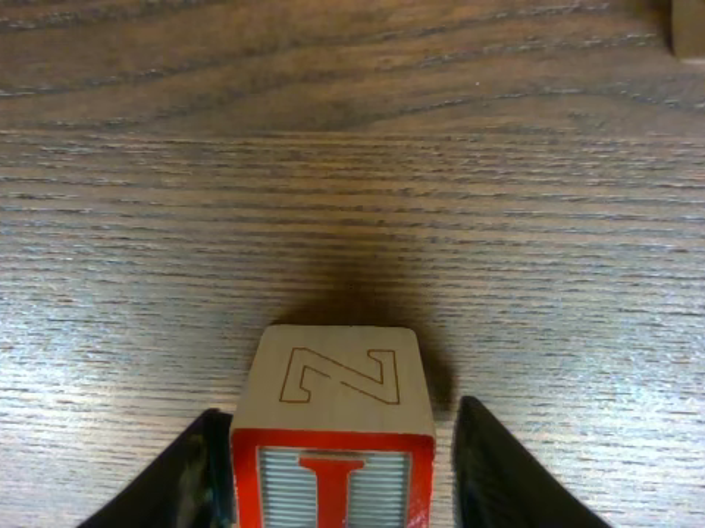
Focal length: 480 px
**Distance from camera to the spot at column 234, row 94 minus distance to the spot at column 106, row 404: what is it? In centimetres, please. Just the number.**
-2.5

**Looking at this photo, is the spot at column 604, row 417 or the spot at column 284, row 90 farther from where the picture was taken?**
spot at column 604, row 417

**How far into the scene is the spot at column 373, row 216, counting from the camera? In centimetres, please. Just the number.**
8.7

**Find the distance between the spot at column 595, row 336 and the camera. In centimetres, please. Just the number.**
9.5

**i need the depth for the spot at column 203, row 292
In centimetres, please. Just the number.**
9.4

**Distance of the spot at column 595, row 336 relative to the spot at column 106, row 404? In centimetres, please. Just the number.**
10.5

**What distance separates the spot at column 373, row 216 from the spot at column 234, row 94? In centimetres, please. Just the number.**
3.2

